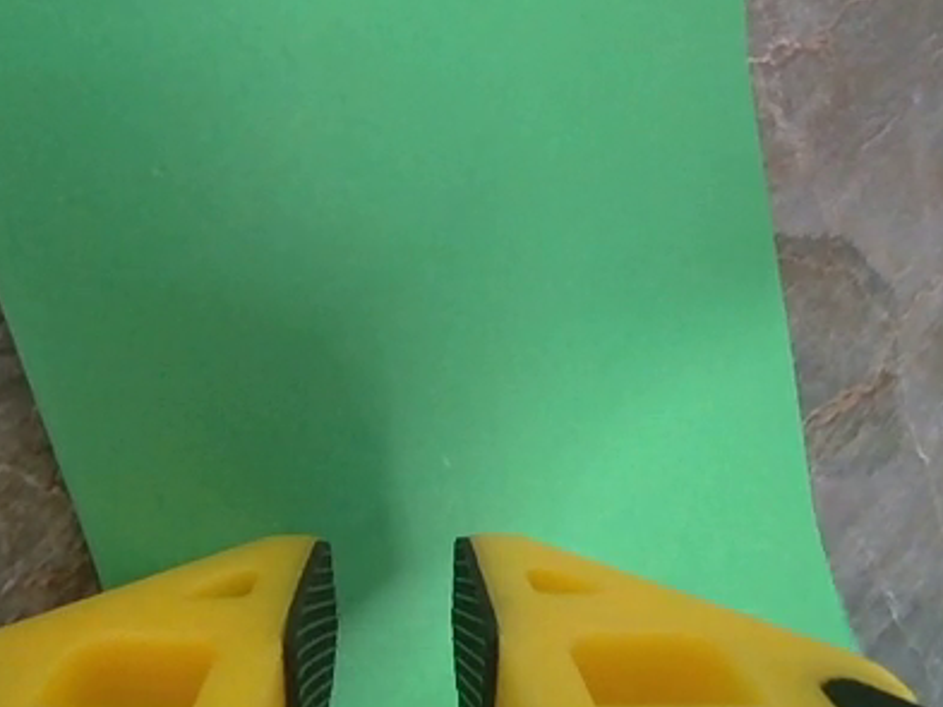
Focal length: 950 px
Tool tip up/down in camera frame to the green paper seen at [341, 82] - up
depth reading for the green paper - 89 mm
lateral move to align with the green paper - left by 5 mm
